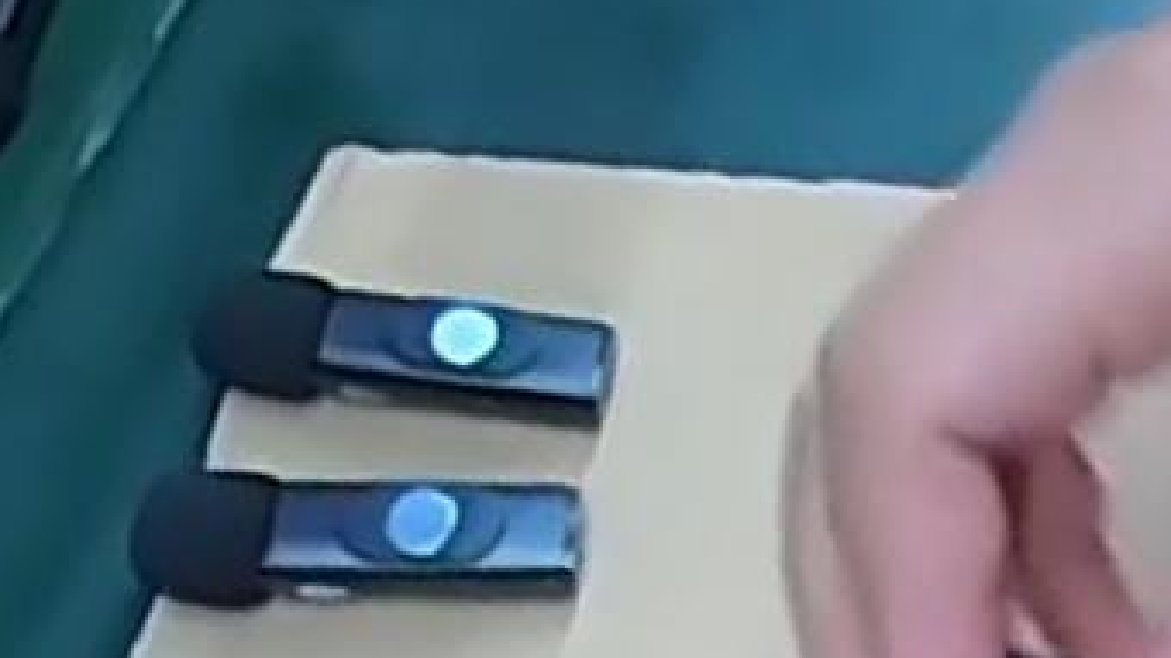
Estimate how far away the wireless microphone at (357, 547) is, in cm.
35.4
